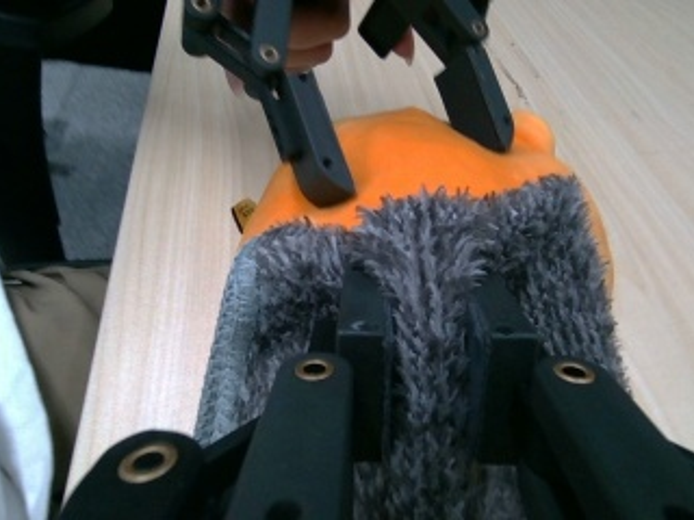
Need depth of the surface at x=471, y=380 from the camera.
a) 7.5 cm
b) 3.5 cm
a

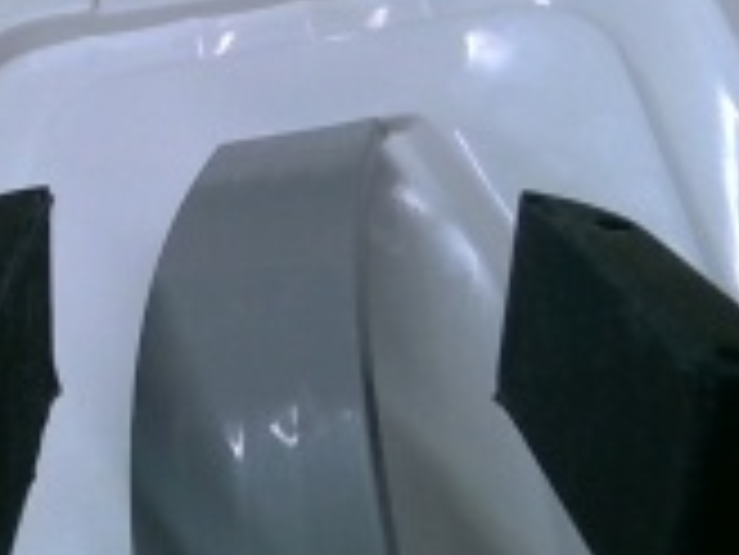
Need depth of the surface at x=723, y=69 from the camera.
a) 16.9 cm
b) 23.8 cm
a

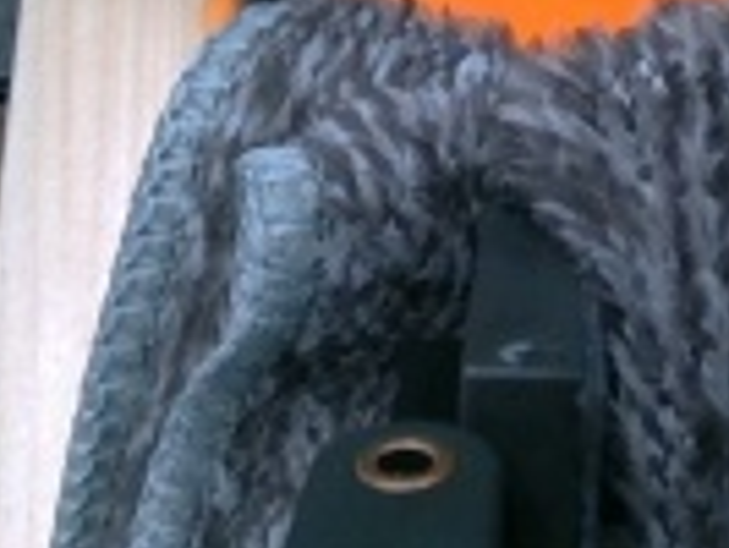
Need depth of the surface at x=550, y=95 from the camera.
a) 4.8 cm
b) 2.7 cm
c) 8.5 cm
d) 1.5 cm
c

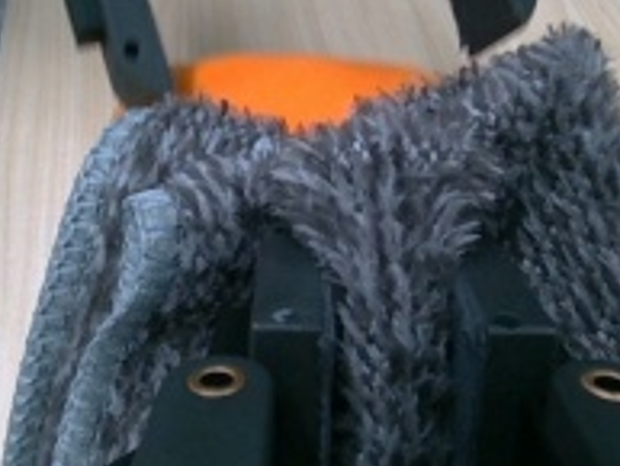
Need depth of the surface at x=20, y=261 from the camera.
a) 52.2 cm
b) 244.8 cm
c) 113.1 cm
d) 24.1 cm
d

